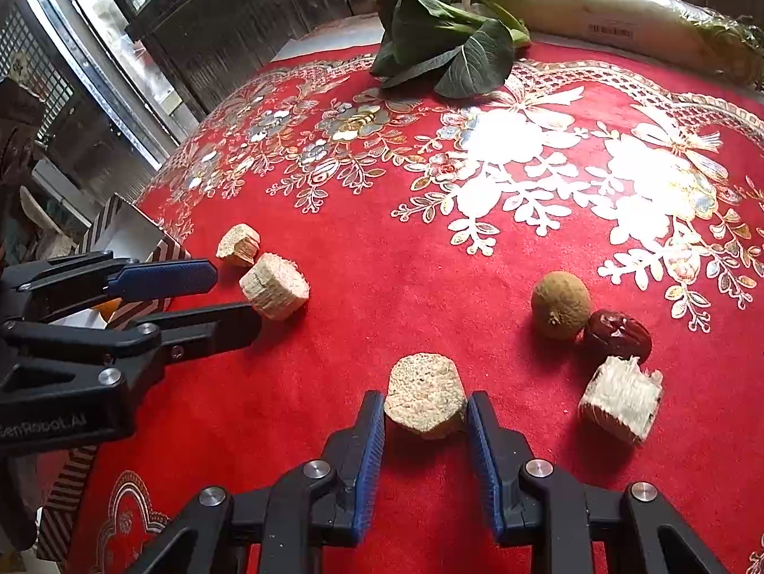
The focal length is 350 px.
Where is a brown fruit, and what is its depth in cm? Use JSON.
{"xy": [559, 303], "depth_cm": 11.7}
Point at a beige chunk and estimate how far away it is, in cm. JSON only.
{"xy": [427, 401], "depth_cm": 11.5}
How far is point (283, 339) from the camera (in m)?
0.16
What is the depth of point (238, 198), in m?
0.23
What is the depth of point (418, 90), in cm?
23.0
